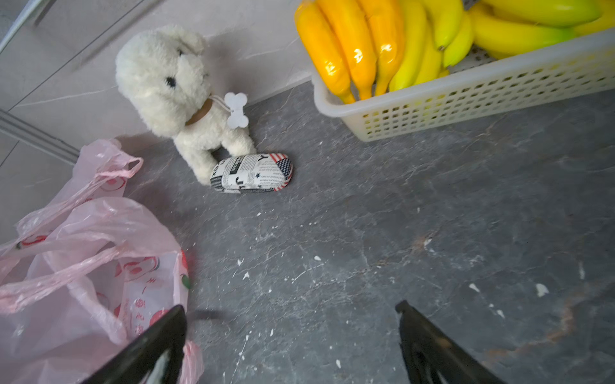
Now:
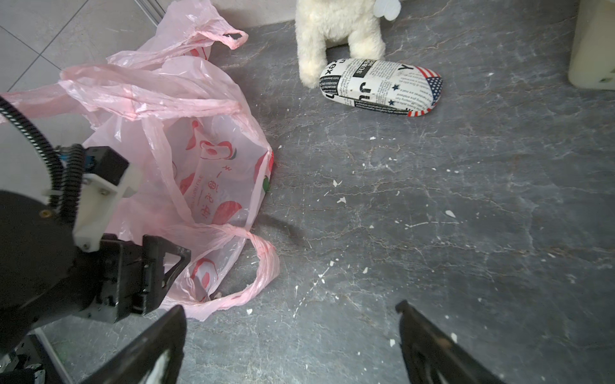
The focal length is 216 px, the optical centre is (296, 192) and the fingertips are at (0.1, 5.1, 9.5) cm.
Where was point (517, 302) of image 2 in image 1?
[368, 313]
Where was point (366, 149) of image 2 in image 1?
[256, 225]
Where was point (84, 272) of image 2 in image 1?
out of view
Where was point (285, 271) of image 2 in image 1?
[213, 362]
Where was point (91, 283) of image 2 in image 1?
out of view
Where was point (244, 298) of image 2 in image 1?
out of view
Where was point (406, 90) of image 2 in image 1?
[265, 175]
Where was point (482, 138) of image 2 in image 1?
[325, 192]
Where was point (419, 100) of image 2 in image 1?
[274, 180]
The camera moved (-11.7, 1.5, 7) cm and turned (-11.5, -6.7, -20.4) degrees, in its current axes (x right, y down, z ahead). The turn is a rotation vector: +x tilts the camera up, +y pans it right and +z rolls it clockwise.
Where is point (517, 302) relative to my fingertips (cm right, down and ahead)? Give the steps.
In image 1: (368, 313)
Lens distortion: small
Corrected for the turn = (368, 313) rotated by (11.5, 6.7, 20.4) degrees = (351, 285)
Shift in x = 351 - 517 = -166 px
Pixels from centre = 351 - 296 = 55 px
Depth = (focal length · move right - pixels from centre · move ahead) / shift = (216 · (-11.7) - 55 · 7) / (-166) = (-2527.2 - 385) / (-166) = -2912.2 / (-166) = 17.5 cm
Right of the camera ≈ 18.0 cm
Down from the camera ≈ 8.4 cm
Offset = (right, down, depth) - fingertips = (18.0, 8.4, 17.5) - (0.1, 5.1, 9.5) = (17.9, 3.3, 8.0) cm
If I closed now, would that point be between the fingertips? no
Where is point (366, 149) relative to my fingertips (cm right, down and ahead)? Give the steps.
In image 1: (256, 225)
Lens distortion: small
Corrected for the turn = (256, 225) rotated by (11.5, 6.7, 20.4) degrees = (280, 171)
Shift in x = 280 - 366 = -86 px
Pixels from centre = 280 - 296 = -16 px
Depth = (focal length · move right - pixels from centre · move ahead) / shift = (216 · (-11.7) - (-16) · 7) / (-86) = (-2527.2 - (-112)) / (-86) = -2415.2 / (-86) = 28.1 cm
Right of the camera ≈ 9.1 cm
Down from the camera ≈ -5.2 cm
Offset = (right, down, depth) - fingertips = (9.1, -5.2, 28.1) - (0.1, 5.1, 9.5) = (9.0, -10.3, 18.6) cm
If I closed now, would that point be between the fingertips? no
